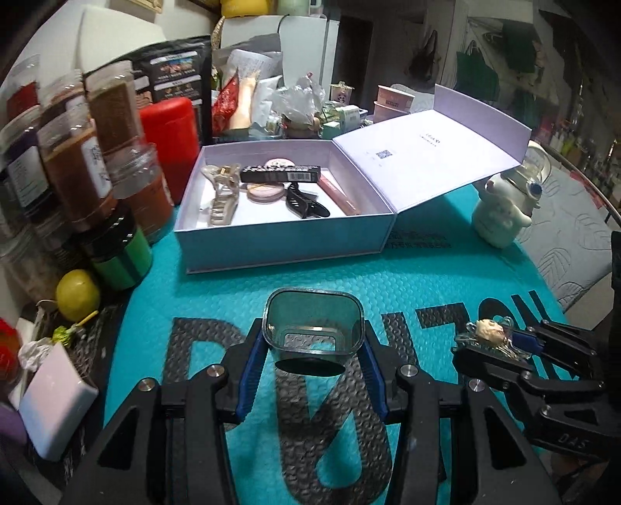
### Can you tell me which is farther away, the pink stick at x=338, y=193 or the open lilac box at x=282, y=243? Answer in JSON.
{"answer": "pink stick"}

### checking depth order, point x=402, y=399 or the black clip at x=306, y=204 nearer the camera? Answer in JSON.
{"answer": "point x=402, y=399"}

### Tell me the distance between the black clip at x=306, y=204 and the black tube at x=281, y=173. [centimetres] Answer in JSON.
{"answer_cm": 6.5}

### Estimate depth: the black tube at x=281, y=173. [centimetres] Answer in JSON.
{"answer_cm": 31.6}

### Determine whether point x=304, y=197 or point x=219, y=397 is closer to the camera. Answer in JSON.
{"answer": "point x=219, y=397"}

### the depth at the red canister at x=170, y=143? [centimetres] Answer in JSON.
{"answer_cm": 25.0}

### Does the camera see the green jar at x=120, y=255 at a greater distance than point x=507, y=280? Answer in JSON.
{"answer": false}

### Of the two, point x=472, y=427 and the white character bottle at x=509, y=209, which one is farther back? Answer in JSON.
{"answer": "white character bottle at x=509, y=209"}

